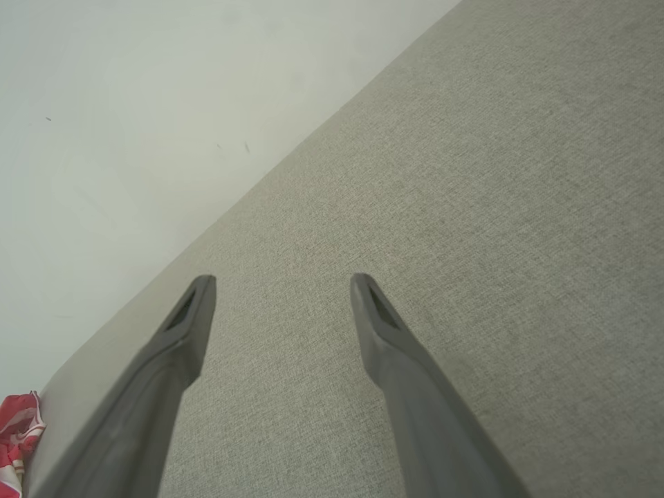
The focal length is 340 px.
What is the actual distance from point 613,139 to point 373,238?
130 mm

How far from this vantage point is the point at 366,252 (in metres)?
0.22

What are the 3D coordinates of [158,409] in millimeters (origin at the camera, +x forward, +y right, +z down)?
(64, -35, 32)

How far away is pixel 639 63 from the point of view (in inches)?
7.48

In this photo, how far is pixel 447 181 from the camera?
8.58 inches

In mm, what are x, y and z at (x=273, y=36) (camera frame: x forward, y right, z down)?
(467, -82, -302)

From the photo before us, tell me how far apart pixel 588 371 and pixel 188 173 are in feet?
1.86

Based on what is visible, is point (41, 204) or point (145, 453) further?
point (41, 204)

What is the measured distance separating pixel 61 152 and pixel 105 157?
6.6 cm

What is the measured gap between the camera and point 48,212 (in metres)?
0.53

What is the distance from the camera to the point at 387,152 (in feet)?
0.89

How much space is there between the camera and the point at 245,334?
0.25m

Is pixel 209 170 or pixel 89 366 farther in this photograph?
pixel 209 170

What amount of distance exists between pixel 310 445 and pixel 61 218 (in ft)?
2.03

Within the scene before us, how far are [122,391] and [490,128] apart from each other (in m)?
0.24

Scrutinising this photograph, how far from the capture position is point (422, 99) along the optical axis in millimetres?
285

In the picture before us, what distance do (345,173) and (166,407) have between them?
24.7 cm

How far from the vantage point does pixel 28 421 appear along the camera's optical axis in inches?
17.83

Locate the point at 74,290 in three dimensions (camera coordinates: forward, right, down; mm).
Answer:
(640, -533, 86)

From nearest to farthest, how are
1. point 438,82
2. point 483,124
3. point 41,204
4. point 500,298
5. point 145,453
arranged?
1. point 145,453
2. point 500,298
3. point 483,124
4. point 438,82
5. point 41,204

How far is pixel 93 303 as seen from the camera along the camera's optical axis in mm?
669

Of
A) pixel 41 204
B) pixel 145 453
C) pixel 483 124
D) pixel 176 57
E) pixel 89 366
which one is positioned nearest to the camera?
pixel 145 453

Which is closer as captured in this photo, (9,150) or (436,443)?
(436,443)
